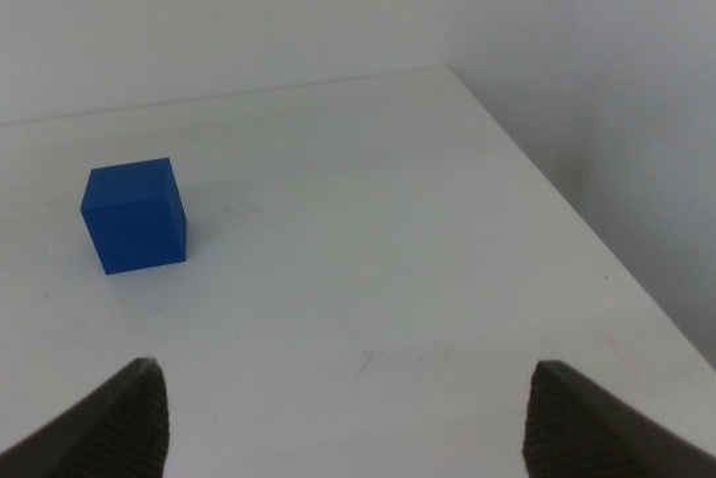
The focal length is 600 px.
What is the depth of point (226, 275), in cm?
37.6
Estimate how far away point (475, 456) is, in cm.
25.8
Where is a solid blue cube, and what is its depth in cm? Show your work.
Location: (133, 210)
Endpoints: (124, 164), (142, 267)
Apparent size = √((142 − 124)² + (267 − 164)²) = 105 px
Actual size ≈ 6.8 cm
Depth = focal length × actual size / apparent size = 600 × 6.8 / 105 = 38.9 cm
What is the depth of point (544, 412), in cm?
11.0
